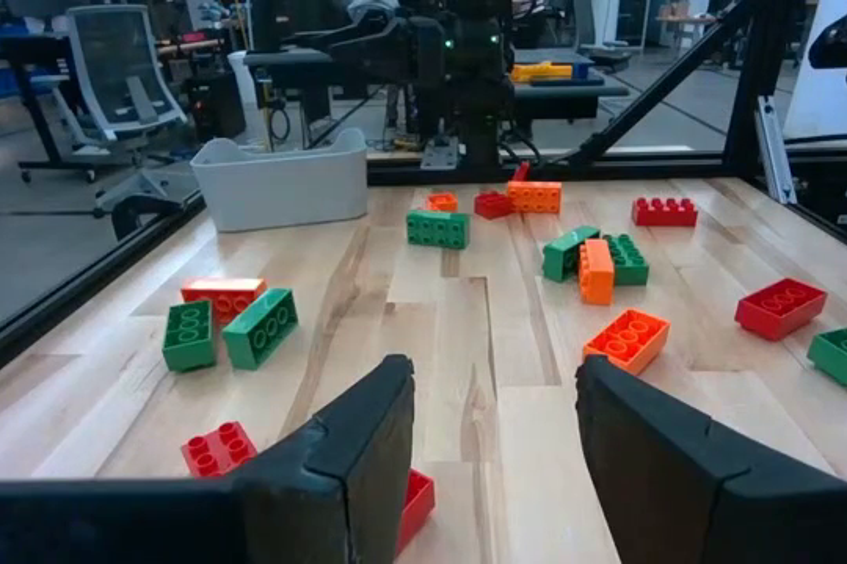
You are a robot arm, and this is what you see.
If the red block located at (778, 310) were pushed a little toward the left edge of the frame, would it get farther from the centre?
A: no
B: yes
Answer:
A
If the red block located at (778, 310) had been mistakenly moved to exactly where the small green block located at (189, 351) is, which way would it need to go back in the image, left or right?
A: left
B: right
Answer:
B
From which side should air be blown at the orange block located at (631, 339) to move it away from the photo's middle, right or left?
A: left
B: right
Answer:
A
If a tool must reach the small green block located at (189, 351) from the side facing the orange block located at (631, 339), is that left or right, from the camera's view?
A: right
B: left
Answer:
A
